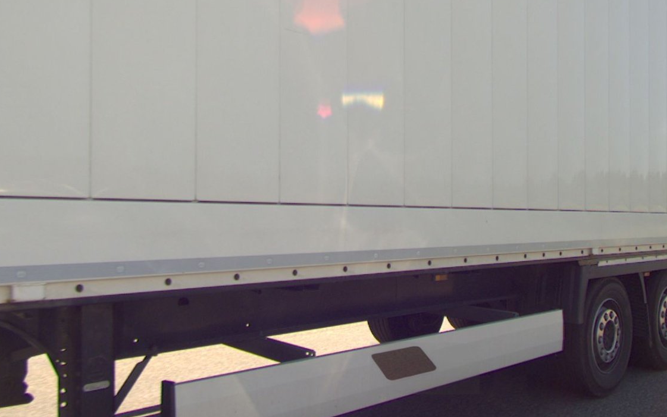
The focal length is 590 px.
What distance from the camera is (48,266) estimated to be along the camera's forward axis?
6.15ft

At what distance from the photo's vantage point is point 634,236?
16.2 feet

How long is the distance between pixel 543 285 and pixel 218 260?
359cm

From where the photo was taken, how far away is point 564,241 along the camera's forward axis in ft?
13.6

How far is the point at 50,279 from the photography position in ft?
6.10

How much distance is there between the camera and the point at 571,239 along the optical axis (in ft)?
13.7

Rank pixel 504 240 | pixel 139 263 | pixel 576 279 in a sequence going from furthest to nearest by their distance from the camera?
pixel 576 279, pixel 504 240, pixel 139 263

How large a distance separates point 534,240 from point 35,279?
301 centimetres

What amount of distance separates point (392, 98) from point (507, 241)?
1.15 metres

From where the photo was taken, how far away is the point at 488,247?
11.3ft

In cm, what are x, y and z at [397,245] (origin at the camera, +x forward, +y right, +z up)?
(290, 31, -17)

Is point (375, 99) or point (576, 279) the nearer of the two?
point (375, 99)

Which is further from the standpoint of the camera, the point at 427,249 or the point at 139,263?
the point at 427,249

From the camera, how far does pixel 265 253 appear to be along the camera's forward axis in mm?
2376

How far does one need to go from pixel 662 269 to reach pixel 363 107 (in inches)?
164

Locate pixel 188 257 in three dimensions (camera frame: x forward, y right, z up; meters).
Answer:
(2.15, -0.53, -0.17)

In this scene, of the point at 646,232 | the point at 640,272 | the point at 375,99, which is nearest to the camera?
the point at 375,99

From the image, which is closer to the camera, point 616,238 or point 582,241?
point 582,241

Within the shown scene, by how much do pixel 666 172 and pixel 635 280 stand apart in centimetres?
99

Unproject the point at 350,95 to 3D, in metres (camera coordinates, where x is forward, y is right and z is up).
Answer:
(2.87, 0.08, 0.53)

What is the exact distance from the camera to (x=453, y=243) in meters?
3.21

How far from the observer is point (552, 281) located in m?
4.74

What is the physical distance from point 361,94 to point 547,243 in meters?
1.84
